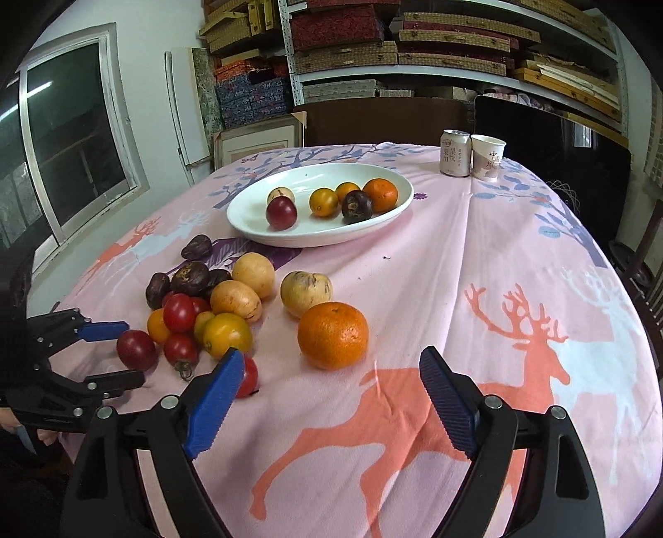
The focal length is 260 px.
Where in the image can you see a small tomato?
(249, 377)

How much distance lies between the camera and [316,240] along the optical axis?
0.826 ft

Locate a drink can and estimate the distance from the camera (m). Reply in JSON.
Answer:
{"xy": [455, 153], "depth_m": 0.402}

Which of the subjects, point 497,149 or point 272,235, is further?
point 497,149

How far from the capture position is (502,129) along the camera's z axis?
0.786 meters

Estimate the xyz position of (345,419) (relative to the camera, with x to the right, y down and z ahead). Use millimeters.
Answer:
(7, 82, 137)

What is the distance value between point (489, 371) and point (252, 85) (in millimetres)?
1755

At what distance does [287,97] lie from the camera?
46.74 inches

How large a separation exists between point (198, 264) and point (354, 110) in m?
1.223

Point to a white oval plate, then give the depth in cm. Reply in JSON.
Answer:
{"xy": [249, 232], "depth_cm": 26.0}

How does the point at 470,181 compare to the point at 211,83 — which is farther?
the point at 211,83

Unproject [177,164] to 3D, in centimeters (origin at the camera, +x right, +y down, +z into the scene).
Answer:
(-94.6, -72.0, 122.2)

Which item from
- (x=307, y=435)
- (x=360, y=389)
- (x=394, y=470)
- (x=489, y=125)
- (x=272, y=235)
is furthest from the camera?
(x=489, y=125)

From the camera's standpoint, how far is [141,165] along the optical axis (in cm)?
100.8

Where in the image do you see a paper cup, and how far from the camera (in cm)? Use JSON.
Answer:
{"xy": [489, 157], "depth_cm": 37.0}

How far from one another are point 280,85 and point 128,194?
42.18 inches

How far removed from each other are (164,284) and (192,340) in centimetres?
9.1

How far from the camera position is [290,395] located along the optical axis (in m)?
0.154

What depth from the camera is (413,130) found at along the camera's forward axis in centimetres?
103.1

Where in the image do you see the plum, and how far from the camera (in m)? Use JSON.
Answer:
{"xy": [136, 350], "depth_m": 0.164}

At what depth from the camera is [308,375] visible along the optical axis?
166 mm

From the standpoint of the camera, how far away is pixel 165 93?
36.76 inches
